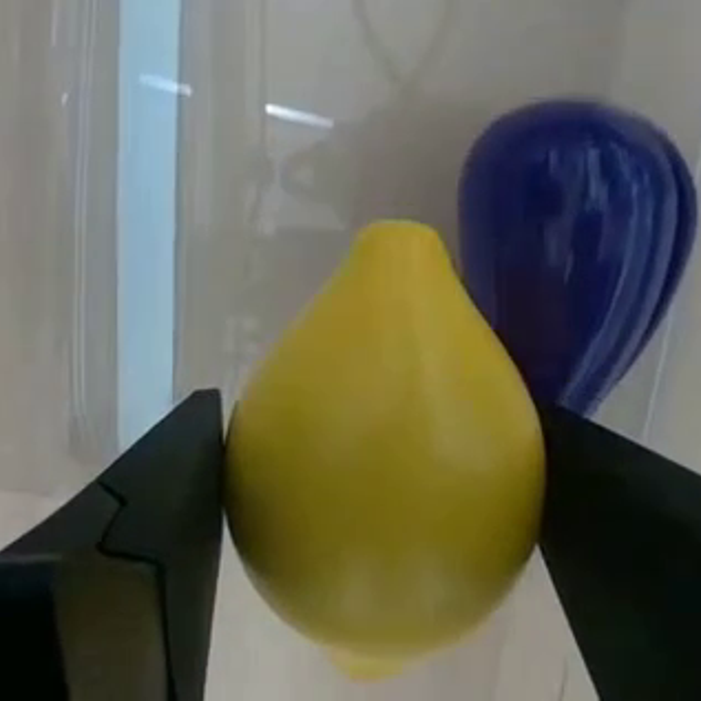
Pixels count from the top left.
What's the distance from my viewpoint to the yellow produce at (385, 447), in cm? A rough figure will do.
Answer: Maybe 8 cm.
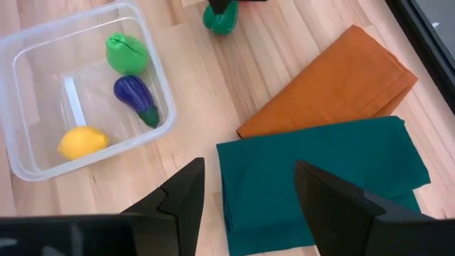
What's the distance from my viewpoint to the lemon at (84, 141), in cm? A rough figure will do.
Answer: Maybe 26 cm.
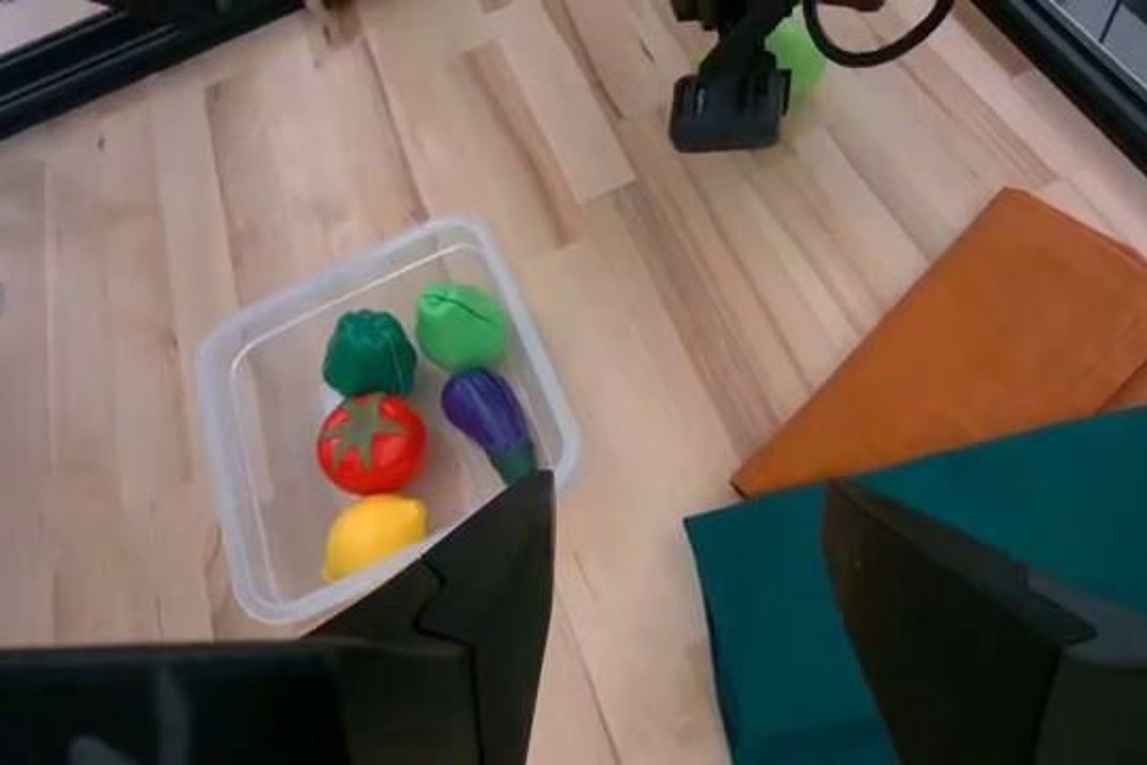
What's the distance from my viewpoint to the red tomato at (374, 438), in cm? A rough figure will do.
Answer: Maybe 34 cm.
